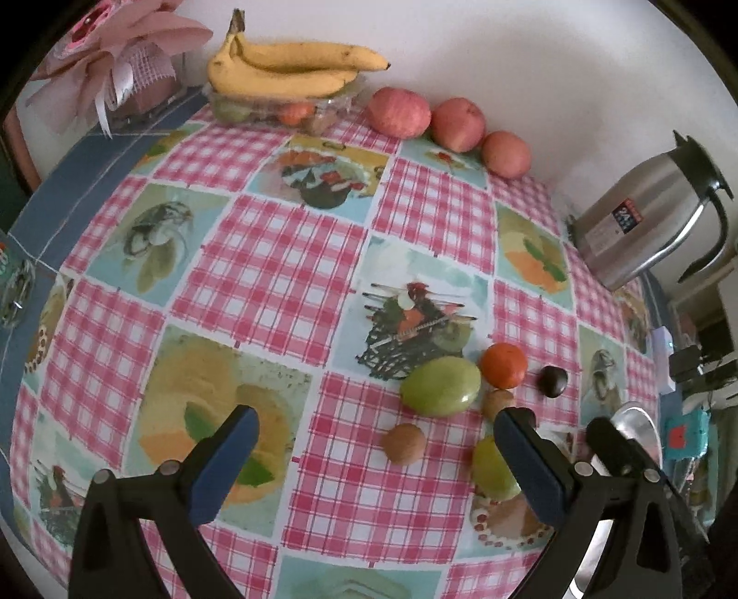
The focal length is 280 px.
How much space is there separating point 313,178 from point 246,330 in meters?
0.157

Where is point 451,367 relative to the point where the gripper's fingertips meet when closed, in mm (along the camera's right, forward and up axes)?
(48, 38, 9)

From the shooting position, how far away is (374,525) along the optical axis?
0.493 feet

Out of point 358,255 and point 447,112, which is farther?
point 447,112

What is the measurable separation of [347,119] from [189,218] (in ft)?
0.780

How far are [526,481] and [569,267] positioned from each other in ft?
1.031

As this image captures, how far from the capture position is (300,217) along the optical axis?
220 millimetres

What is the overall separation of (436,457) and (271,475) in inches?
4.31

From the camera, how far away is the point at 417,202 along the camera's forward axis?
0.256 metres

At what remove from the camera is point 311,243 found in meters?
0.213

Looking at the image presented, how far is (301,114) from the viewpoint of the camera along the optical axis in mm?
246

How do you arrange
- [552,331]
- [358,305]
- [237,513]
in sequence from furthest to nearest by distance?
[552,331], [358,305], [237,513]

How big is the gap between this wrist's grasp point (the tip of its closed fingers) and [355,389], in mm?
54

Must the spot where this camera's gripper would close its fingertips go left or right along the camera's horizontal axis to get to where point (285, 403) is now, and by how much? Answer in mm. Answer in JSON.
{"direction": "left", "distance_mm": 56}

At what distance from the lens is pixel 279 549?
130 millimetres

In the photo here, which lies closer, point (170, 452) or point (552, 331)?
point (170, 452)

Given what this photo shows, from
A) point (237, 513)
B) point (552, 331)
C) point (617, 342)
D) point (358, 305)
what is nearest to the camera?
point (237, 513)

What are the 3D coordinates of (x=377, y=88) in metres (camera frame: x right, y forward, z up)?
(0.005, 0.294, 0.330)

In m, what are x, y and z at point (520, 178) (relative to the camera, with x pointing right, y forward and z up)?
(0.218, 0.342, 0.219)

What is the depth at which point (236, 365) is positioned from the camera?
0.168 meters

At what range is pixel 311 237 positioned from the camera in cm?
21.5

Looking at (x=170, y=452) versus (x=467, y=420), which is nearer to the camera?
(x=170, y=452)

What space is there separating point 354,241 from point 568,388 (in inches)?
9.62

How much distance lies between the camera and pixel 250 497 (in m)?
0.139

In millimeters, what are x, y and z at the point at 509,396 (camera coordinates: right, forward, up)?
(98, 185, -53)

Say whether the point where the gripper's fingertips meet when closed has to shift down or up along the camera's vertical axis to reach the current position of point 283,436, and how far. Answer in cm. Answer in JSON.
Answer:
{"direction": "down", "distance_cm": 3.5}

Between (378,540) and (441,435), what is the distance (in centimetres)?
8.6
